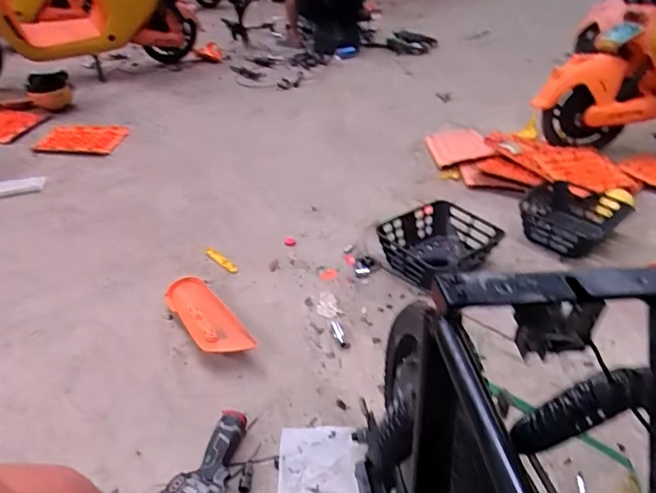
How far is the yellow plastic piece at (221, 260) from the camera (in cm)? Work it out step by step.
Opposite edges: (206, 249), (237, 272)
True size: about 11.3 cm
Size in pixels = sqrt((237 - 206)^2 + (272 - 249)^2) = 39 px
Focal length: about 480 px
Distance from the camera = focal length * true size / size in pixels = 480 * 11.3 / 39 = 139.1 cm
